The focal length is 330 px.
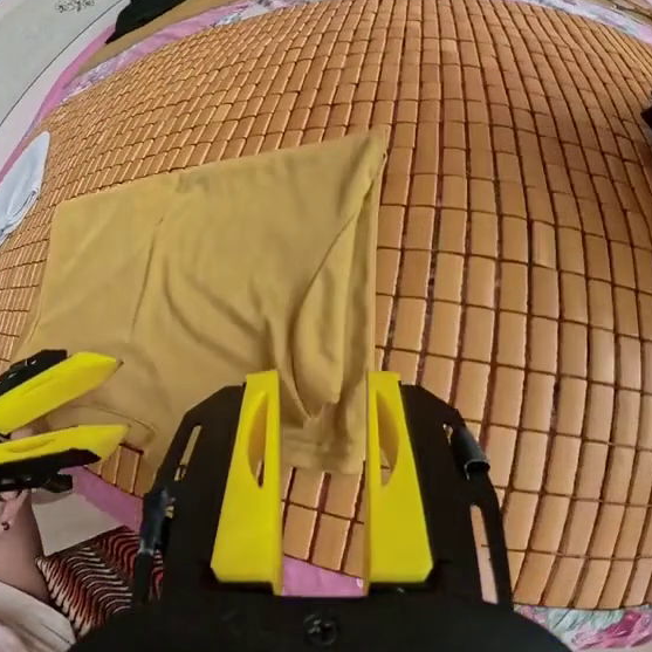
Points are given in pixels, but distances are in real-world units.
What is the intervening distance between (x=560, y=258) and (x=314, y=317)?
7.40 inches

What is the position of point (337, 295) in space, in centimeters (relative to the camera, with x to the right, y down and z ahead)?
(0.8, -2.2, 23.6)

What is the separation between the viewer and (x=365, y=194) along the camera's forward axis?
25.9 centimetres

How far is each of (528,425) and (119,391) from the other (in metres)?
0.330

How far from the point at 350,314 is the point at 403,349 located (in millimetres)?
45

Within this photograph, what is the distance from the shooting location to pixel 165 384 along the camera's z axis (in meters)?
0.250

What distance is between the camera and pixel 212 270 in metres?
0.275

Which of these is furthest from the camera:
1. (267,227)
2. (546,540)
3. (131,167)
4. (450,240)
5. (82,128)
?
(82,128)

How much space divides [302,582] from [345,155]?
346 mm

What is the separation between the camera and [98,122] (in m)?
0.485

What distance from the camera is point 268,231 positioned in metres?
0.273

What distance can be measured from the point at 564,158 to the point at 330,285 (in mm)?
246

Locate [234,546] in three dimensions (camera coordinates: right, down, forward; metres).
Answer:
(-0.019, 0.045, 0.056)

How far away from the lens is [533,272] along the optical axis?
20.6 centimetres

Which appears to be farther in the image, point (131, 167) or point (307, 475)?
point (131, 167)

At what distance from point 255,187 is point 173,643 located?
321mm

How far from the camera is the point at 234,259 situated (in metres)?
0.273

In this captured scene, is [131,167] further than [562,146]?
Yes

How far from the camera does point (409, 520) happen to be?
2.42 inches

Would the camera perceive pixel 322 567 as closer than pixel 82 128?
Yes

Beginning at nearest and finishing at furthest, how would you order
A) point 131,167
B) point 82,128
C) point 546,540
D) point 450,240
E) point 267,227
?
point 546,540
point 450,240
point 267,227
point 131,167
point 82,128

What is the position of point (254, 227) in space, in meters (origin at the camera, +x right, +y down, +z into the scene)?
(-0.062, -0.086, 0.278)

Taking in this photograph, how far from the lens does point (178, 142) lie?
14.34 inches
